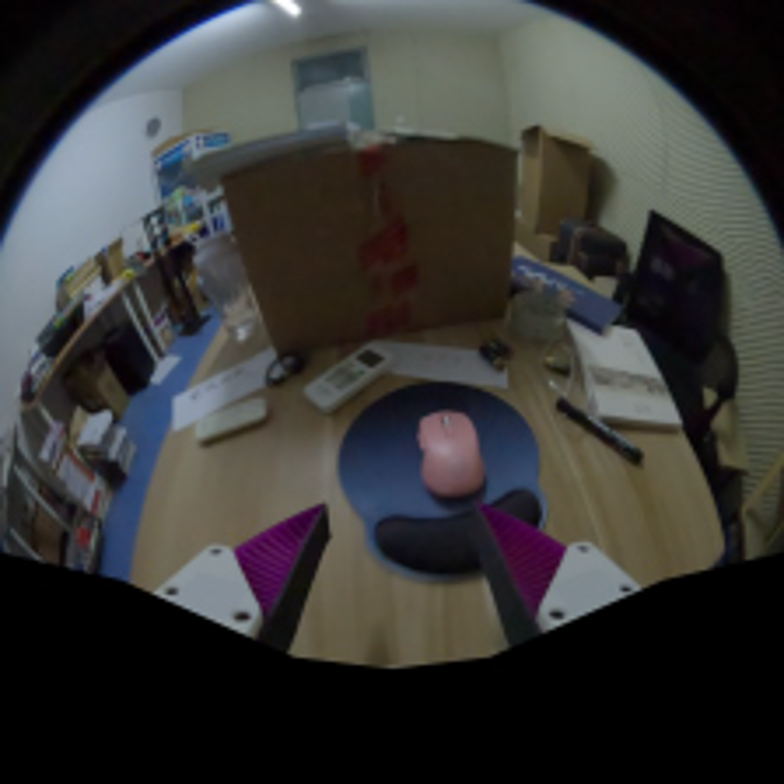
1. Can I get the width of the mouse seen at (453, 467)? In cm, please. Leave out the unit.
5.2
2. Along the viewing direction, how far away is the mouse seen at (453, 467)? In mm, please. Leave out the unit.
282
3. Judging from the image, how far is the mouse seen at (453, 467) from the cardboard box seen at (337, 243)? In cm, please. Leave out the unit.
31.7
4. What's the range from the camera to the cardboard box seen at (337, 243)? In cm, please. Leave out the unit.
37.6
